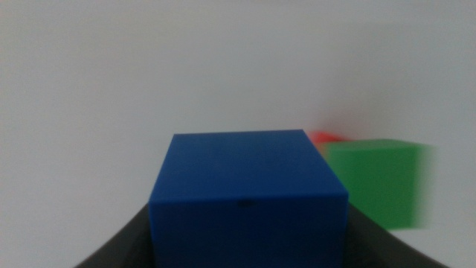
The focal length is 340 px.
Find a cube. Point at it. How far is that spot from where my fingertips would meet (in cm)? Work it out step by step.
Where the fingertips would meet: pixel (248, 221), depth ~ 11.9 cm
Cube: pixel (249, 194), depth ~ 9.0 cm
Ahead = object depth - fingertip depth = 9.0 - 11.9 = -2.9 cm
Right of the fingertips ~ -0.1 cm
Down from the fingertips ~ -1.5 cm
Straight-line distance = sqrt(ahead**2 + right**2 + down**2) = sqrt((-2.9)**2 + (-0.1)**2 + (-1.5)**2) = 3.3 cm
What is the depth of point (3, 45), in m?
0.277
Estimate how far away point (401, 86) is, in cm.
29.2
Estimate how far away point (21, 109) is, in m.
0.282
